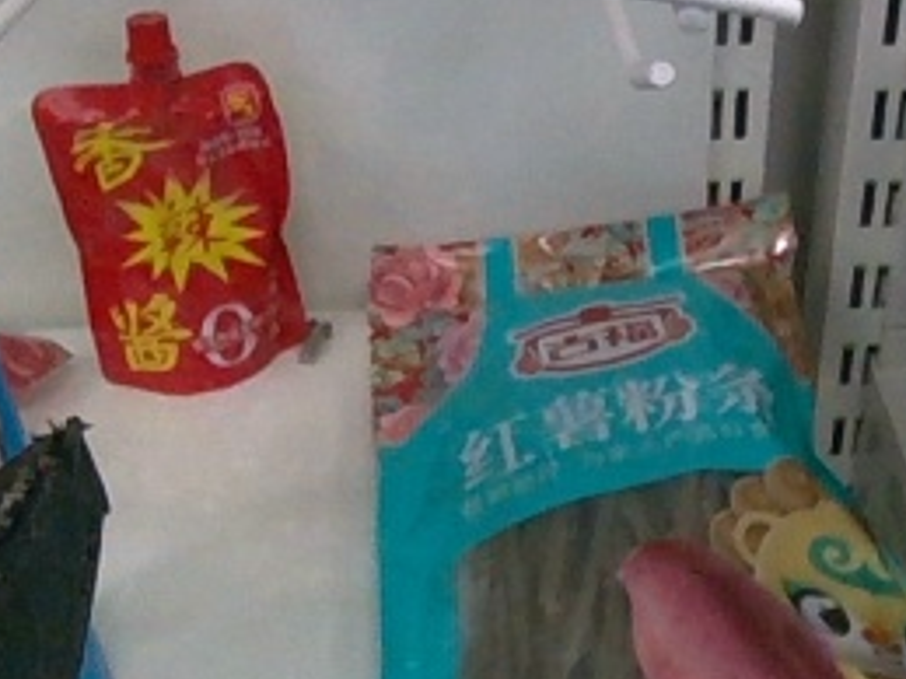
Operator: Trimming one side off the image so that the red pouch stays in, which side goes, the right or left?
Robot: right
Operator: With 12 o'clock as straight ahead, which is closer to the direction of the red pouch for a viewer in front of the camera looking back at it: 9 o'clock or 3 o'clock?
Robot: 3 o'clock
